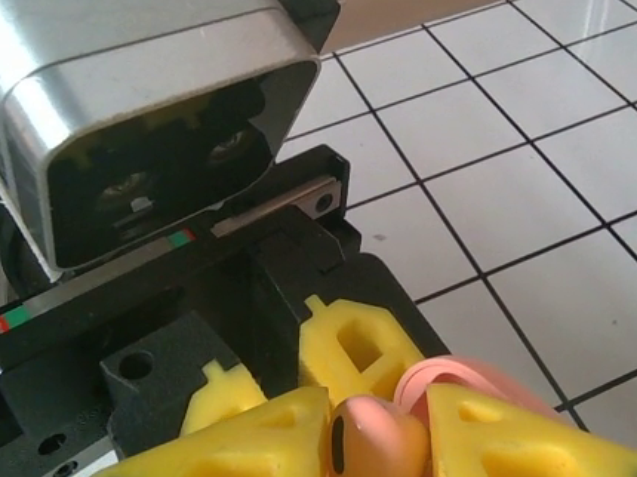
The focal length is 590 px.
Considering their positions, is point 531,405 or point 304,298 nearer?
point 531,405

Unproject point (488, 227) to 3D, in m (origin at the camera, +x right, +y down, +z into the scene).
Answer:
(0.124, -0.008, 0.420)

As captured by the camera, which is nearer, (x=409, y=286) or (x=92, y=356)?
(x=92, y=356)

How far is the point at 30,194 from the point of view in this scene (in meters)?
0.08

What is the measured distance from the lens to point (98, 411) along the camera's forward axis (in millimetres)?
135

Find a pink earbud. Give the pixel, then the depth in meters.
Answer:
(377, 445), 0.084 meters

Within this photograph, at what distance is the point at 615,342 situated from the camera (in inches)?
13.74

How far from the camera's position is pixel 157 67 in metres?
0.07

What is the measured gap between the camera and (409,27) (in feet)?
1.96

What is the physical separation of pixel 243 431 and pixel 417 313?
6.1cm

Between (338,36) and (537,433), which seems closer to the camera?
(537,433)

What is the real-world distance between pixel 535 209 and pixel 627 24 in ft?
0.89

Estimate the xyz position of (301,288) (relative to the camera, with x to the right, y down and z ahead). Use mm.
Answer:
(-3, 10, 126)

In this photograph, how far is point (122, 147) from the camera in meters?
0.07

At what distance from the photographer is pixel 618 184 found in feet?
1.39

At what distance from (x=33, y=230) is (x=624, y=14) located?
2.061 feet

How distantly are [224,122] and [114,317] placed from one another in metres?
0.06

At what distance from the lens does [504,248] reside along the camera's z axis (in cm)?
40.5
